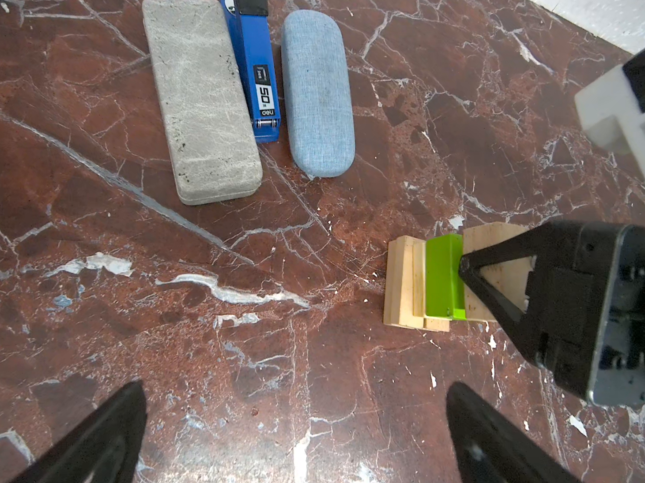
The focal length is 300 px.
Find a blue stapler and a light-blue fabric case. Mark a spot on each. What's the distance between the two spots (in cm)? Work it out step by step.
Blue stapler: pixel (243, 0), depth ≈ 24.6 cm
Light-blue fabric case: pixel (316, 88), depth ≈ 26.7 cm
Offset in the image plane ≈ 8.6 cm
Depth offset = 26.7 − 24.6 = 2.1 cm
Total distance = √(offset in the image plane² + depth offset²) = √(8.6² + 2.1²) = 8.9 cm
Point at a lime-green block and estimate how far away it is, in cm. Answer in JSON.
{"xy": [443, 248], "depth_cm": 23.7}
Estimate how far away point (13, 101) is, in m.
0.23
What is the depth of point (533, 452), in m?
0.07
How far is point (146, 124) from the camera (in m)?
0.26
